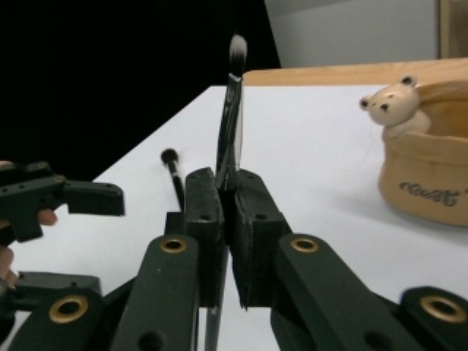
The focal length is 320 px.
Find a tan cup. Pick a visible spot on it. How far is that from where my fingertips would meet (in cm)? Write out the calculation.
Where the fingertips would meet: pixel (218, 199), depth ≈ 11.2 cm
Tan cup: pixel (443, 168), depth ≈ 19.1 cm
Forward = object depth − fingertip depth = 19.1 − 11.2 = 7.9 cm
Right of the fingertips ≈ 14.3 cm
Down from the fingertips ≈ -1.3 cm
Total distance = √(forward² + right² + down²) = √(7.9² + 14.3² + (-1.3)²) = 16.4 cm
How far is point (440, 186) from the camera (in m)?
0.198
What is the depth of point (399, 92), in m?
0.190
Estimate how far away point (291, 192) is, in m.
0.310
